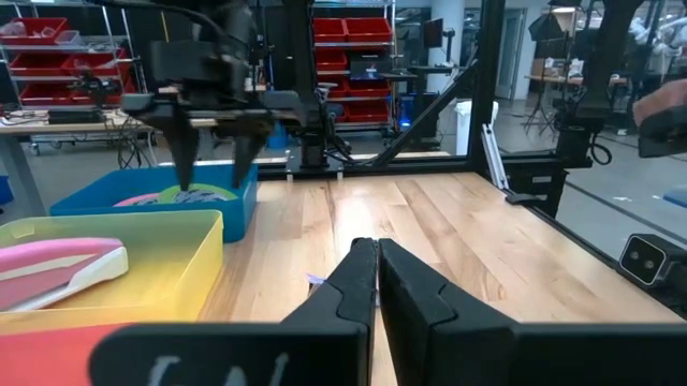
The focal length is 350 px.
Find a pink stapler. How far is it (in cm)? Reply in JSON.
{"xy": [50, 268], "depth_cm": 35.8}
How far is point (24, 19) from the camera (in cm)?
355.1
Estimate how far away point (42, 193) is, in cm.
263.2
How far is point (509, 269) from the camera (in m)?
0.420
